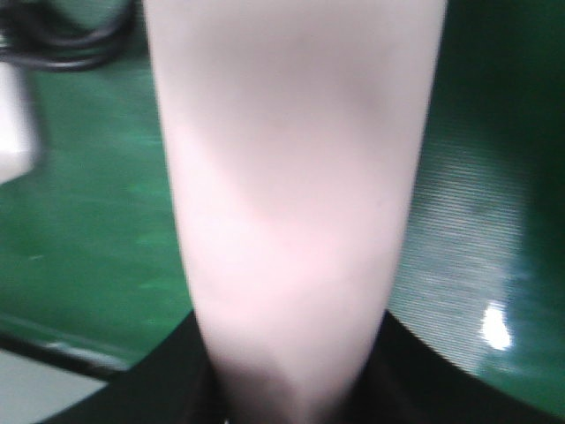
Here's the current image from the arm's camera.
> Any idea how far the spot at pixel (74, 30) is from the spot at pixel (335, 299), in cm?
10.7
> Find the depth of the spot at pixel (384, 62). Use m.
0.067
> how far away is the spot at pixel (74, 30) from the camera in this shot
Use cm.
12.7
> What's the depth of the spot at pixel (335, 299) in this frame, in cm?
8.0
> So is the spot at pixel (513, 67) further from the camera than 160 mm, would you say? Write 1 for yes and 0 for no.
0
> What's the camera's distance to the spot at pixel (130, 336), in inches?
7.2
